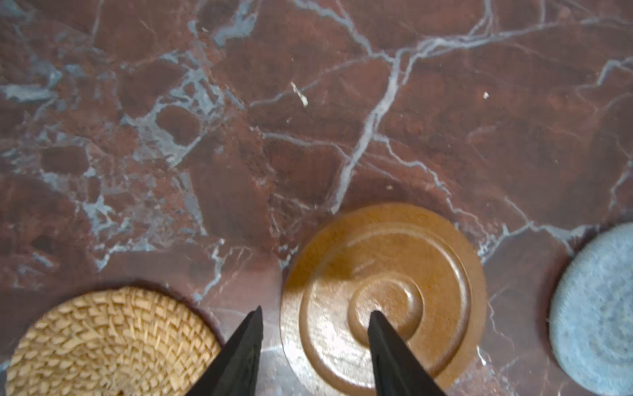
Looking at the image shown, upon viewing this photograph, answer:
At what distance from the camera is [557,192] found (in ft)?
0.42

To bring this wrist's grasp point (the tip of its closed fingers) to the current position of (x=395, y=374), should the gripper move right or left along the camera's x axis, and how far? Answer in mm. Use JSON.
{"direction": "right", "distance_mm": 24}

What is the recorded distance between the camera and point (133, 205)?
108 mm

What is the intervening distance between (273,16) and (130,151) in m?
0.09

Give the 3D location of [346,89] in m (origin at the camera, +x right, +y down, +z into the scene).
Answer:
(0.015, -0.050, 0.111)

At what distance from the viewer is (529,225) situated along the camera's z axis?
127 millimetres

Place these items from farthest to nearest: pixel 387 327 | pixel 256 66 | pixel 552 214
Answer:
1. pixel 552 214
2. pixel 256 66
3. pixel 387 327

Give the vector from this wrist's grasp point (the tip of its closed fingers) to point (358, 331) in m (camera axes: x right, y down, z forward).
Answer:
(0.023, 0.015, 0.023)

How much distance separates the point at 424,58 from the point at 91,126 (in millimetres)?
163

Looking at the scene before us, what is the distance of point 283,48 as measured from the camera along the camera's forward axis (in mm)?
106

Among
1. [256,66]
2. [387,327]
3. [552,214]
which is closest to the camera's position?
[387,327]

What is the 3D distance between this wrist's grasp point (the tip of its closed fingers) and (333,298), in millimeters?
22

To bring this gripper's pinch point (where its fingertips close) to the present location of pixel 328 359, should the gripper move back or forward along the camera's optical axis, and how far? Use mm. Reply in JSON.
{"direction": "forward", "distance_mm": 21}

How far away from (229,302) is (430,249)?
107 mm

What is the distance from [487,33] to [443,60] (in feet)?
0.09

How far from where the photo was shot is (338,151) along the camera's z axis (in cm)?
11.4

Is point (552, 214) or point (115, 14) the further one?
point (552, 214)

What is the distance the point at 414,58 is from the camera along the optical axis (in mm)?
112

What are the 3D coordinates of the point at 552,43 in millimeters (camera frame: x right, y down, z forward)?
(125, -76, 117)

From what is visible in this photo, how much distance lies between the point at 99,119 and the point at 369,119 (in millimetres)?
128

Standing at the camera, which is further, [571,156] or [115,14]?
[571,156]

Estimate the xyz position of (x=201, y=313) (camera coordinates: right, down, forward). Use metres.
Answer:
(-0.060, 0.057, 0.117)

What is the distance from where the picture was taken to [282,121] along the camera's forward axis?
11.0 cm

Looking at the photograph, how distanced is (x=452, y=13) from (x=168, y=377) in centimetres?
22.5

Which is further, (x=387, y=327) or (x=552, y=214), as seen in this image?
(x=552, y=214)

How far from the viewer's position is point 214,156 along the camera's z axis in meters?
0.11

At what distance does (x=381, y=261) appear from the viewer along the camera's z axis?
113 millimetres
